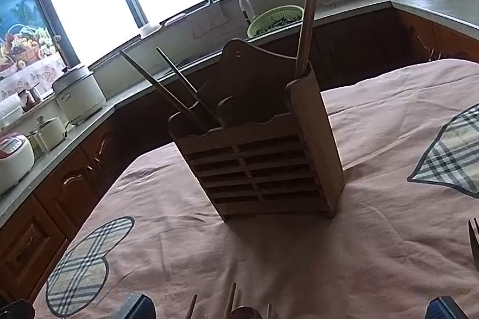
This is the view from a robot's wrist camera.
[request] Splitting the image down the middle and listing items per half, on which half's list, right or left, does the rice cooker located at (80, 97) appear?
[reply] left
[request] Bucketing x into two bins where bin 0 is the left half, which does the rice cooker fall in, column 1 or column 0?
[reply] column 0
